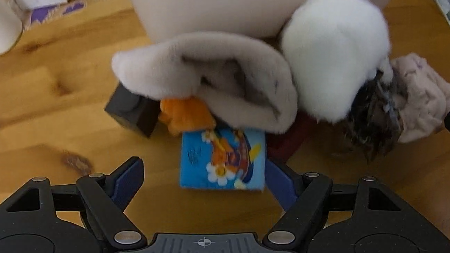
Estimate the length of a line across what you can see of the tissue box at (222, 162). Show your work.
Real size ≈ 4.5 cm
Opposite edges: (222, 189), (223, 128)
Size in pixels = √((223 - 222)² + (189 - 128)²) = 61 px
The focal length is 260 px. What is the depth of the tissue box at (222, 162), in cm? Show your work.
Depth = focal length × real size / size in pixels = 260 × 4.5 / 61 = 19.2 cm
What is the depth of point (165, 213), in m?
0.20
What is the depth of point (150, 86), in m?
0.15
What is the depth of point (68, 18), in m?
0.28
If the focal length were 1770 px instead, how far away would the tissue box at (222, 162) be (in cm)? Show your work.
Depth = focal length × real size / size in pixels = 1770 × 4.5 / 61 = 130.6 cm
